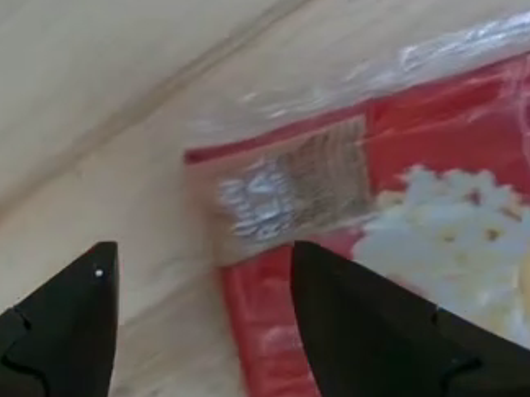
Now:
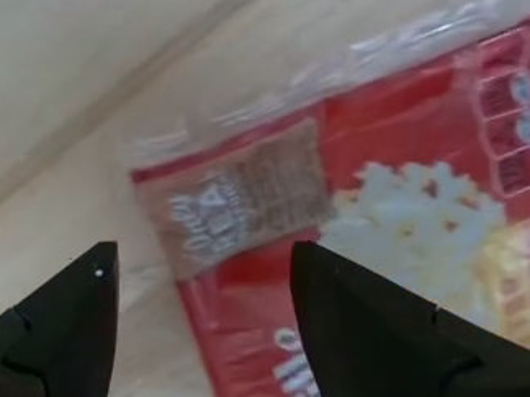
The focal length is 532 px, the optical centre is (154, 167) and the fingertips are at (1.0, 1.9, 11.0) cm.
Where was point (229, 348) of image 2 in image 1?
[265, 343]
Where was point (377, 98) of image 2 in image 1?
[424, 102]
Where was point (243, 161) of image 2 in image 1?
[291, 152]
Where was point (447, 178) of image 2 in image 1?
[490, 188]
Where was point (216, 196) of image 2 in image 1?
[265, 184]
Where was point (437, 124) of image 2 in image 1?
[482, 133]
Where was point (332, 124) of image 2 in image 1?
[379, 124]
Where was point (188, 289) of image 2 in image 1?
[231, 277]
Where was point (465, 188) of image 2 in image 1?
[508, 199]
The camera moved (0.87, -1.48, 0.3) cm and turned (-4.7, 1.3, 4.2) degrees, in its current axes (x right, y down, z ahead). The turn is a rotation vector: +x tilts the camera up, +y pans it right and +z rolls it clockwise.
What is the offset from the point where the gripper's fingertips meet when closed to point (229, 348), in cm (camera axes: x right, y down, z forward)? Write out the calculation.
In image 1: (265, 343)
Lens distortion: small
Corrected for the turn = (265, 343) rotated by (4.7, -1.3, -4.2) degrees = (261, 287)
Shift in y = 287 − 348 = -61 px
Pixels from centre = 287 − 167 = 120 px
Depth = (focal length × move down − pixels from centre × move ahead) ÷ shift = (532 × (-1.48) − 120 × 0.3) ÷ (-61) = (-787.36 − 36) ÷ (-61) = -823.36 ÷ (-61) = 13.5 cm
Right of the camera = (x − centre x) × depth ÷ focal length = (229 − 154) × 13.5 ÷ 532 = 1.9 cm
Down from the camera = (y − centre y) × depth ÷ focal length = (348 − 167) × 13.5 ÷ 532 = 4.6 cm
Offset = (right, down, depth) − fingertips = (1.9, 4.6, 13.5) − (1.0, 1.9, 11.0) = (0.9, 2.7, 2.5) cm
Is that point where the fingertips would close? no
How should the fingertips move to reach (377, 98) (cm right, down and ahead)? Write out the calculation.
In image 1: (424, 102)
Lens distortion: small
Corrected for the turn = (424, 102) rotated by (4.7, -1.3, -4.2) degrees = (406, 39)
Shift in y = 39 − 98 = -59 px
Pixels from centre = 39 − 167 = -128 px
Depth = (focal length × move down − pixels from centre × move ahead) ÷ shift = (532 × (-1.48) − (-128) × 0.3) ÷ (-59) = (-787.36 − (-38.4)) ÷ (-59) = -748.96 ÷ (-59) = 12.7 cm
Right of the camera = (x − centre x) × depth ÷ focal length = (377 − 154) × 12.7 ÷ 532 = 5.3 cm
Down from the camera = (y − centre y) × depth ÷ focal length = (98 − 167) × 12.7 ÷ 532 = -1.6 cm
Offset = (right, down, depth) − fingertips = (5.3, -1.6, 12.7) − (1.0, 1.9, 11.0) = (4.3, -3.5, 1.7) cm
Is that point where the fingertips would close? no
